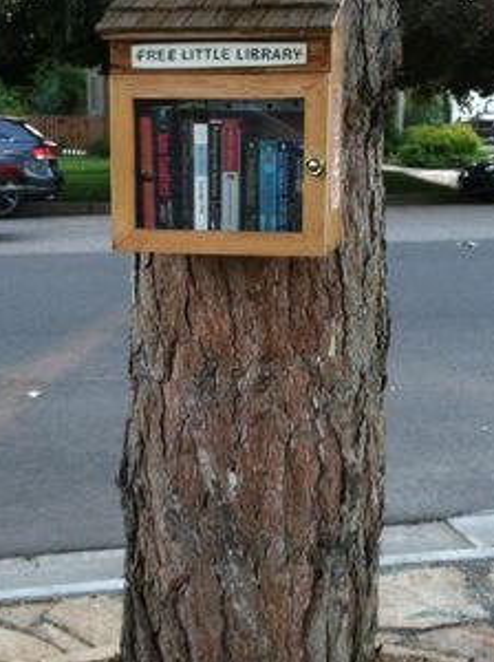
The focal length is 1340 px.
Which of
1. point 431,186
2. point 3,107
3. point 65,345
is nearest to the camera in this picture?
point 65,345

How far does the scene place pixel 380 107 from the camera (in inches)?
110

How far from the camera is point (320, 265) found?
108 inches

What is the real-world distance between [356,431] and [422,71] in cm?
2197

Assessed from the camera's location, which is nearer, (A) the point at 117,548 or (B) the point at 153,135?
(B) the point at 153,135

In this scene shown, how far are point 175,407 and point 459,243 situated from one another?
12512 mm

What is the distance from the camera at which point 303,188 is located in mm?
2492

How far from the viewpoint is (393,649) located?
4058 mm

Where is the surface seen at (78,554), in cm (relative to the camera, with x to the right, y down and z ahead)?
(-65, 86, 513)

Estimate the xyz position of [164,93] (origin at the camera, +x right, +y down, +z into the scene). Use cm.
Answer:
(-16, -45, 253)

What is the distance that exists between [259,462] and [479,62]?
21.6 meters

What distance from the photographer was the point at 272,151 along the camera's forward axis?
250cm

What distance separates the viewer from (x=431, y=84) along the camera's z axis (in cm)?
2575

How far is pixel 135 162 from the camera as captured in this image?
2.56 m

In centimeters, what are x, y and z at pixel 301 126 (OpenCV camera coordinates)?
(10, -38, 249)

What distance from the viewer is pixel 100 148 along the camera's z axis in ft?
125

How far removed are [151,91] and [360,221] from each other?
548 mm

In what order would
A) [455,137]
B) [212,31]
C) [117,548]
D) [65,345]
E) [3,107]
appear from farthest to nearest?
[3,107], [455,137], [65,345], [117,548], [212,31]

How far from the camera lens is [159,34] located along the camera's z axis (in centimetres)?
252

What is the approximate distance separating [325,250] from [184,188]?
0.29 meters

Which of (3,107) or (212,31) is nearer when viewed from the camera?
(212,31)

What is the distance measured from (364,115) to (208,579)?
3.36ft

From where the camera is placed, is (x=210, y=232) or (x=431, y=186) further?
(x=431, y=186)
